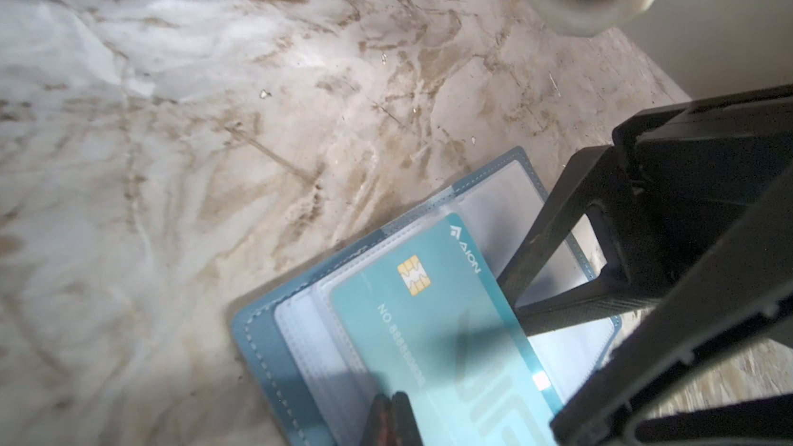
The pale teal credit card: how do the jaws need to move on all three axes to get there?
right by 0.5 in, up by 0.6 in, forward by 0.8 in
